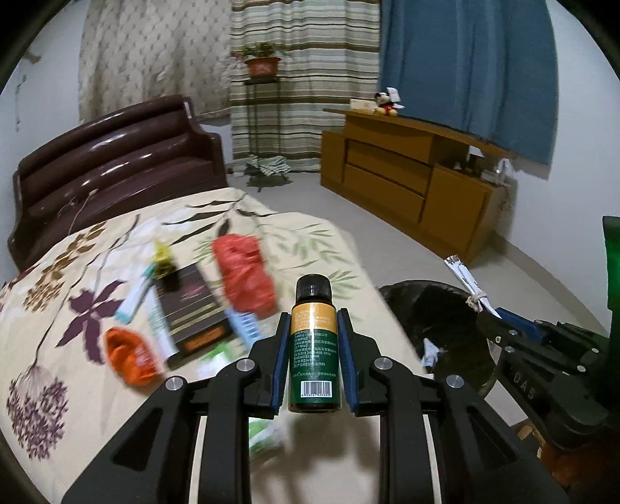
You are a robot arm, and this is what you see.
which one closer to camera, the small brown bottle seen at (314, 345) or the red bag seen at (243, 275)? The small brown bottle, I think.
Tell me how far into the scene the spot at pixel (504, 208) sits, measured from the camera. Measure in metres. Maybe 1.104 m.
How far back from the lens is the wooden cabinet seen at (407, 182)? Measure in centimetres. Roughly 124.0 cm.
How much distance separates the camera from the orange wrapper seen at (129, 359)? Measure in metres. It's roughly 0.129 m from the lens.
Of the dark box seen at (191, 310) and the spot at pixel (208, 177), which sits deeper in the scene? The spot at pixel (208, 177), it's more distant.
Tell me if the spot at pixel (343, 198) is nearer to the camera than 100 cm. No.
